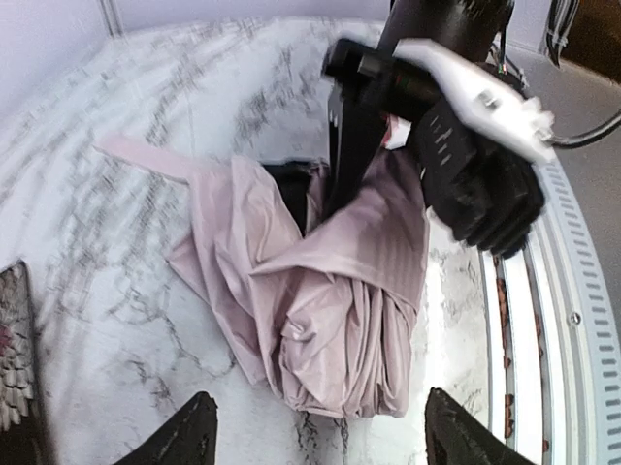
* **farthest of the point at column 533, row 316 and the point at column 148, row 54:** The point at column 148, row 54
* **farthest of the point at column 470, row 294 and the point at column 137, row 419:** The point at column 470, row 294
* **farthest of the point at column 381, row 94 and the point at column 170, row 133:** The point at column 170, row 133
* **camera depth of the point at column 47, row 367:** 6.6 in
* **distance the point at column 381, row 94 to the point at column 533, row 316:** 7.1 in
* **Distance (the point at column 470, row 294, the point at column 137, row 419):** 8.9 in
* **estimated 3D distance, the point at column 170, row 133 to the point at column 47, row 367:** 10.1 in
